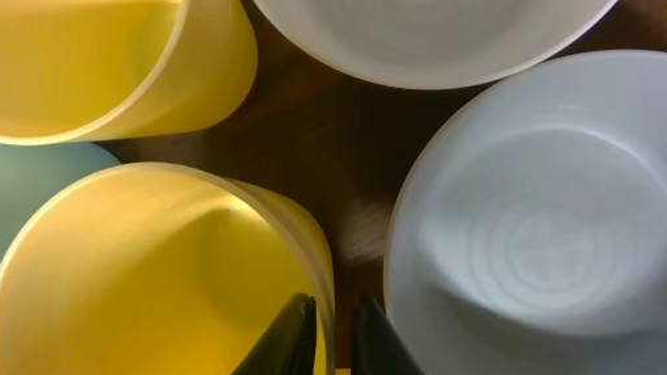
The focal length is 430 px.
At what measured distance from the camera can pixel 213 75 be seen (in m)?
0.115

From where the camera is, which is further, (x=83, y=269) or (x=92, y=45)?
(x=92, y=45)

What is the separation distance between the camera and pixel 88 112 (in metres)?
0.132

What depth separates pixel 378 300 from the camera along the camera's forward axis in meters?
0.163

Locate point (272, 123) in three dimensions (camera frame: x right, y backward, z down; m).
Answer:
(-0.024, -0.164, -0.025)

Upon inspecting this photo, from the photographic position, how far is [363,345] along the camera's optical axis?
0.242 ft

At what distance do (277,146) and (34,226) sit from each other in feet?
0.292

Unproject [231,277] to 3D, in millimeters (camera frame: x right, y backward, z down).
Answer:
(-39, -166, 35)

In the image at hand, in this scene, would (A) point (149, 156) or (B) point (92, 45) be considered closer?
(B) point (92, 45)

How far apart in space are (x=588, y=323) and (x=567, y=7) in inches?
4.25

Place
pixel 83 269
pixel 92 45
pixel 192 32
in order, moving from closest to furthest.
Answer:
pixel 192 32 → pixel 83 269 → pixel 92 45

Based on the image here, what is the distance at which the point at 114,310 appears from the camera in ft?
0.411

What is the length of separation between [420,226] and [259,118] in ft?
0.241

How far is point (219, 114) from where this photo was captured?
0.506 feet

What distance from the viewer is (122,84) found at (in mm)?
160

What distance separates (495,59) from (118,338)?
0.138 metres

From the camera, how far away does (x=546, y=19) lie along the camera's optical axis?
0.416ft

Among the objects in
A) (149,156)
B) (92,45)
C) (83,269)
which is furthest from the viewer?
(149,156)

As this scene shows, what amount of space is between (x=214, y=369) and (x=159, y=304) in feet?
0.095

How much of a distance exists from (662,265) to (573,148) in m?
0.050

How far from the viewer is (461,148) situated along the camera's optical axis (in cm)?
14.7

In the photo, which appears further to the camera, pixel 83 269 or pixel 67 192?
pixel 83 269

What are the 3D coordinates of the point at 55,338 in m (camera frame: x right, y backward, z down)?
(-0.069, -0.106, 0.038)
